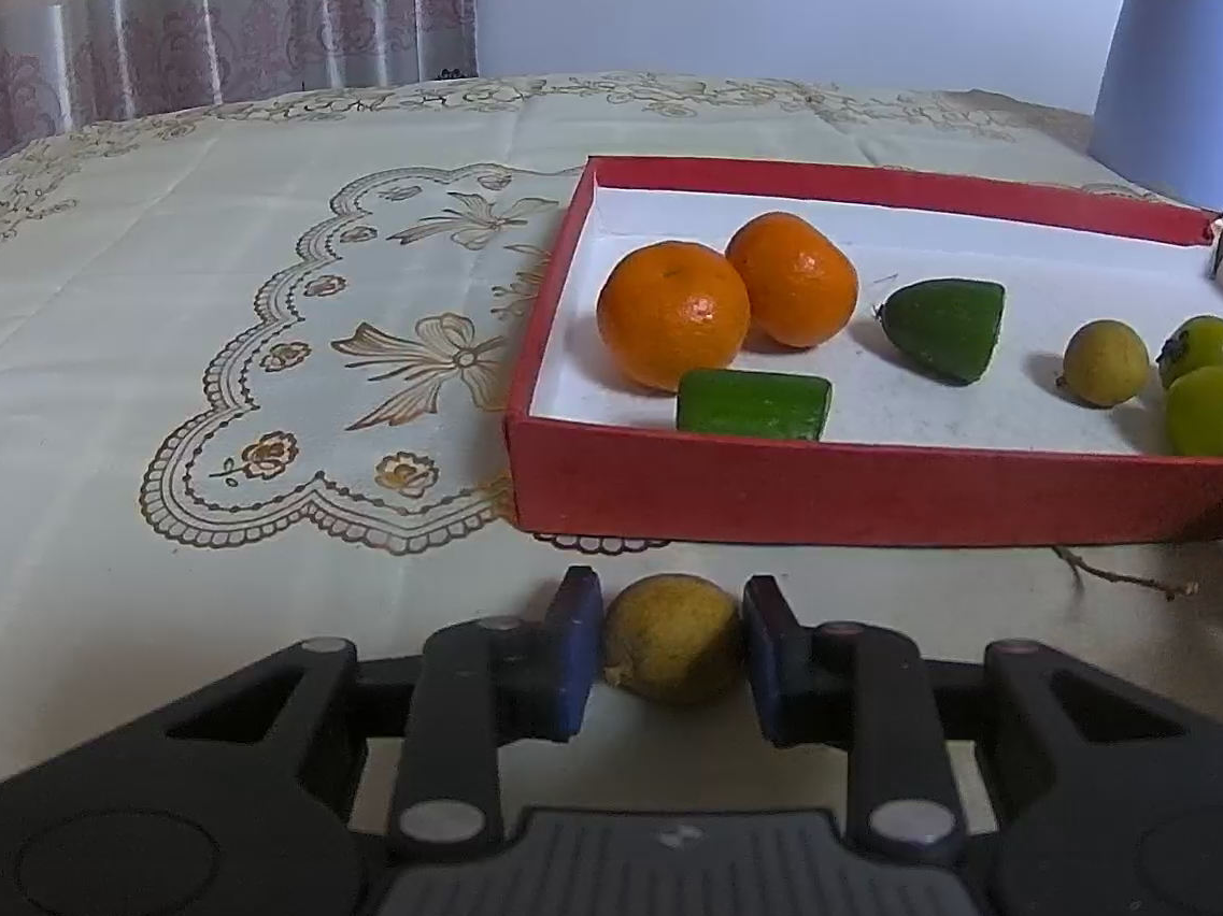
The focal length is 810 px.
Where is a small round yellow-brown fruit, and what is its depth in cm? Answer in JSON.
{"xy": [674, 630], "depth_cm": 13.8}
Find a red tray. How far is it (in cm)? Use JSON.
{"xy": [997, 460], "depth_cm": 17.0}
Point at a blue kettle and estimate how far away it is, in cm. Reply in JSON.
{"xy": [1199, 82], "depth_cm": 43.4}
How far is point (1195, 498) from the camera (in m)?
0.177
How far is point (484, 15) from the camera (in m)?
1.205
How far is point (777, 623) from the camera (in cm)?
11.6
